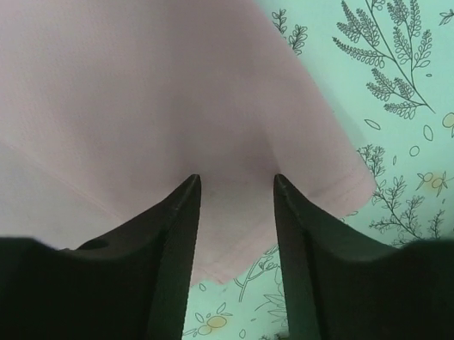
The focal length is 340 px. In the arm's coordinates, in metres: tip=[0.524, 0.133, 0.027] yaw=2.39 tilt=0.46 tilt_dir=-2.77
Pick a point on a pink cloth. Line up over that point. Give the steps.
Pink cloth: pixel (127, 69)
Going straight down, the gripper lands at: (233, 173)
Offset right in the picture ≈ -0.040 m
Offset up in the picture ≈ 0.050 m
Picture right, in the arm's axes = (cos(yaw), sin(yaw)) = (cos(2.39), sin(2.39)) = (-0.731, 0.683)
Picture up, in the arm's axes = (-sin(yaw), cos(yaw)) = (-0.683, -0.731)
Move = offset right * picture right + offset up * picture up = -0.040 * (-0.731, 0.683) + 0.050 * (-0.683, -0.731) = (-0.005, -0.064) m
New position = tip + move = (0.524, 0.133) + (-0.005, -0.064) = (0.519, 0.069) m
Distance to move = sqrt((-0.005)^2 + (-0.064)^2) = 0.064 m
Lined up already (within 0.02 m)? 0.064 >= 0.02, so no
